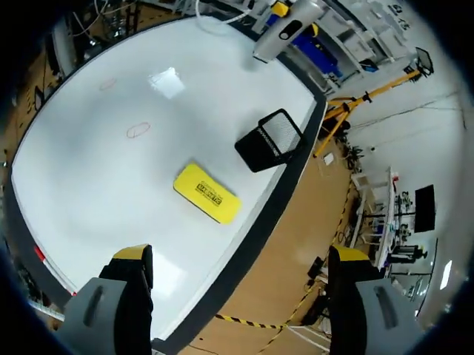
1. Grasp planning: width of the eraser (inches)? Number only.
2.0
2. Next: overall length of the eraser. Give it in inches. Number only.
4.5
